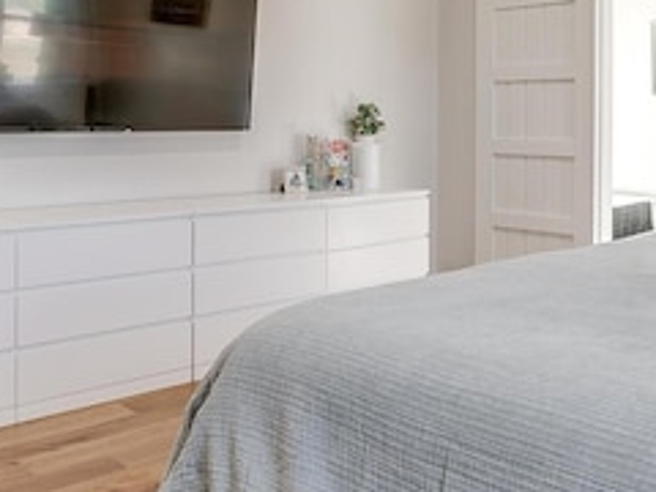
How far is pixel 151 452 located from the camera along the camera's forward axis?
306cm

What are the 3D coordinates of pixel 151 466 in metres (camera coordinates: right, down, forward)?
(-0.56, 0.69, 2.94)

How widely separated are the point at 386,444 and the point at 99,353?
95.3 inches

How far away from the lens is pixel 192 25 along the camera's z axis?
4002 mm

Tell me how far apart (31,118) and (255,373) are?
2381 millimetres

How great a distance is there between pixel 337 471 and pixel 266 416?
0.60 feet

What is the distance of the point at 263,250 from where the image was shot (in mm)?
3963

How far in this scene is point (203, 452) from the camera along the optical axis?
5.24 ft

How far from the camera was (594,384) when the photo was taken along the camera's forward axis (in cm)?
120

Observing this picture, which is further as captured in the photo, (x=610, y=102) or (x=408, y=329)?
(x=610, y=102)

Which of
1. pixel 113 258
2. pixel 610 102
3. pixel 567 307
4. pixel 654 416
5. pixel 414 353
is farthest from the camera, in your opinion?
pixel 610 102

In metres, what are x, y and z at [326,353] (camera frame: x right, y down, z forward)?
(0.00, 0.17, 1.47)

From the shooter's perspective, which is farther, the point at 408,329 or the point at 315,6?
the point at 315,6

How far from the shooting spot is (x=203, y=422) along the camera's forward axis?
1.61 meters

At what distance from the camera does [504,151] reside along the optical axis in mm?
4969

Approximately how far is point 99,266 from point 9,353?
1.45 feet

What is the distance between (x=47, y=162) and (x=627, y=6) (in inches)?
177

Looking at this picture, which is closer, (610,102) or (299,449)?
(299,449)

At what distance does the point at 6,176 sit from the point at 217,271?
956 mm

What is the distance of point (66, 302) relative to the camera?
3400mm

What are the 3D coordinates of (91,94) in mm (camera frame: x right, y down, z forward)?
(-1003, -656, 3697)

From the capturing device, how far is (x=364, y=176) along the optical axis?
4718mm

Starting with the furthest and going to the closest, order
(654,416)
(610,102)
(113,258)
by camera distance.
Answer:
(610,102) > (113,258) > (654,416)
